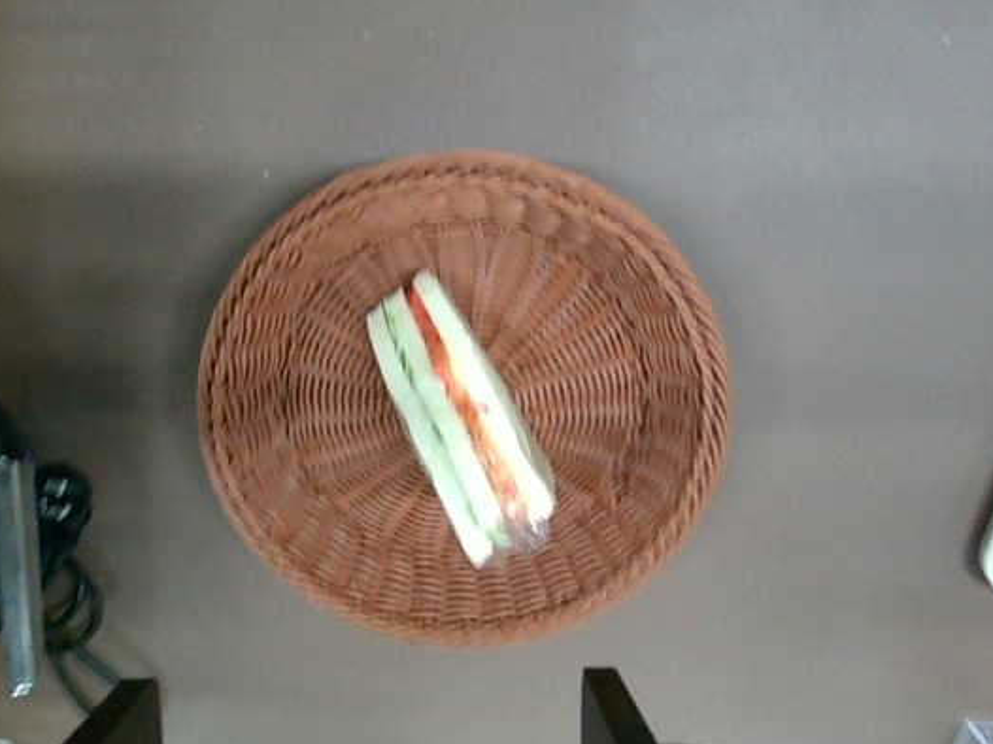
The basket at [622, 331]: how wide? Reply in plain English. It's about 289 mm across.
What distance separates the basket at [622, 331] from the camera? Reply in plain English. The depth is 430 mm.
What would you say the width of the sandwich at [455, 425] is? Reply in plain English. Best guess: 53 mm.
How far does the sandwich at [455, 425] sit from the basket at [622, 331]? Reply in plain English. Estimated: 131 mm.
In this picture, how far from the camera is the sandwich at [455, 425]? Reply in plain English. Approximately 360 mm.
